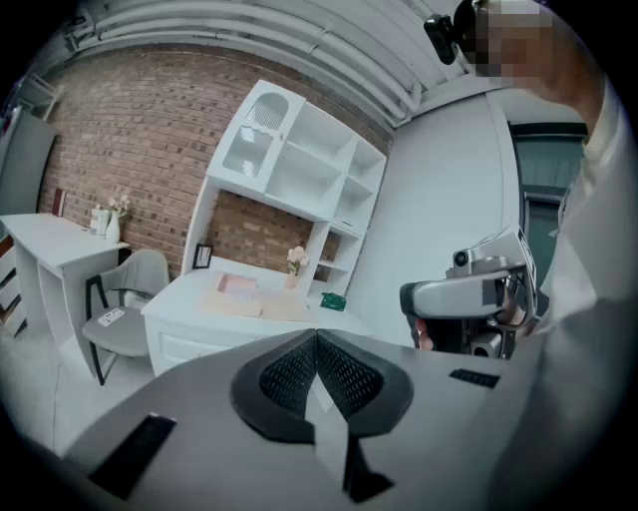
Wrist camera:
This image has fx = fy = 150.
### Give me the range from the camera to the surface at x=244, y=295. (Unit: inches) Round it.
approximately 27 inches

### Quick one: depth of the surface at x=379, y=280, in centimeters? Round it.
approximately 121 centimeters

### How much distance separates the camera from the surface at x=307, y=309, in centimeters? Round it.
approximately 80 centimeters

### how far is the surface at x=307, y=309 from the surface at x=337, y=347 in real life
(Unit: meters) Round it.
approximately 0.76 meters

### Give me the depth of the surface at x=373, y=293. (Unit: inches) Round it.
approximately 48 inches

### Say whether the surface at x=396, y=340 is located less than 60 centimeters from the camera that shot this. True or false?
false

